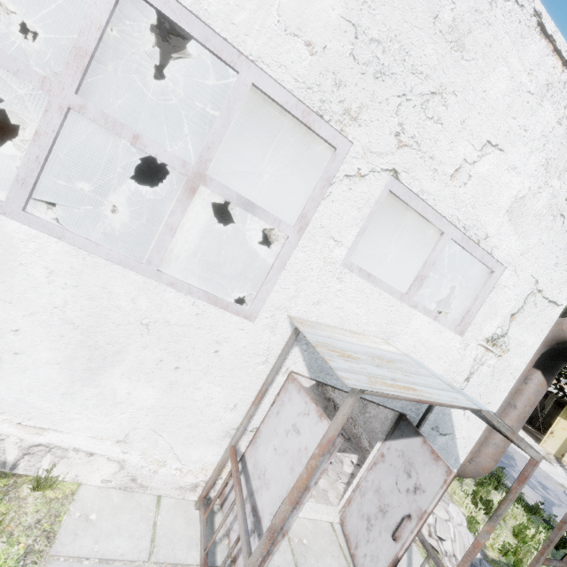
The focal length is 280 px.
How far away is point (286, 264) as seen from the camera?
353cm

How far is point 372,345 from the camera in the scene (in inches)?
141

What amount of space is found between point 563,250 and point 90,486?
7917mm

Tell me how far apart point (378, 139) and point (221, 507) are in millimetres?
5331

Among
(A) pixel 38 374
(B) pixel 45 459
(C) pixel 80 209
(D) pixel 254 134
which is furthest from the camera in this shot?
(D) pixel 254 134

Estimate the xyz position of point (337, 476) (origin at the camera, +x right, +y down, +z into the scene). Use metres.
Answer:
(1.14, 4.03, 5.93)

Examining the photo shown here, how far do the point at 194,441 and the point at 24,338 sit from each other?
2.30 meters

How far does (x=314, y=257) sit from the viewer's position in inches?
142

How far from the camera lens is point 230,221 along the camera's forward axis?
2080 centimetres

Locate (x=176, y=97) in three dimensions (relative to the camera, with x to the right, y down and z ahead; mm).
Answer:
(-4216, -7329, 11195)

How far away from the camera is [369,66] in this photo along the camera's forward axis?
3.21 metres

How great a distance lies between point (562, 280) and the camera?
16.5ft

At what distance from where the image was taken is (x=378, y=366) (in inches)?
114

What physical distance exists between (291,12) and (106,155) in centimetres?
1403

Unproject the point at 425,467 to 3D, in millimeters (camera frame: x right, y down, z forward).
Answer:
(2000, 2586, 3988)

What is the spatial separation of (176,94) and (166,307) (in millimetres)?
10984

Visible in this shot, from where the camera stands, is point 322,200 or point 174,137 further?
point 174,137

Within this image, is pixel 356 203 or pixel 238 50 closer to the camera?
pixel 238 50

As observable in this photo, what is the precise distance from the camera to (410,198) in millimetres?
3816

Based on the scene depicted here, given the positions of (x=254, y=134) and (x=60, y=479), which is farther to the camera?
(x=254, y=134)

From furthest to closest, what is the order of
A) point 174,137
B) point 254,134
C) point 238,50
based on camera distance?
point 174,137
point 254,134
point 238,50

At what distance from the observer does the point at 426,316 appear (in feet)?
14.3

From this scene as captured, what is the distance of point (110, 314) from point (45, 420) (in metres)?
1.43
